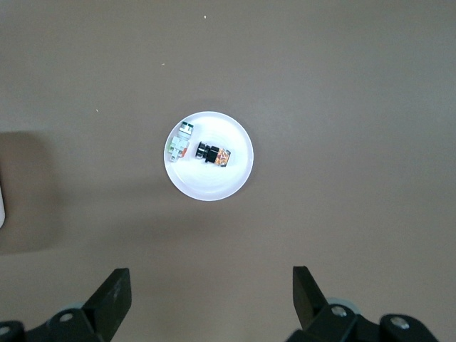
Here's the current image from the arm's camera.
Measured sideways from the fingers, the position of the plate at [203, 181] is 4.1 cm to the left.
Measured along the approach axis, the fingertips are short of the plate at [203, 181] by 42.7 cm.
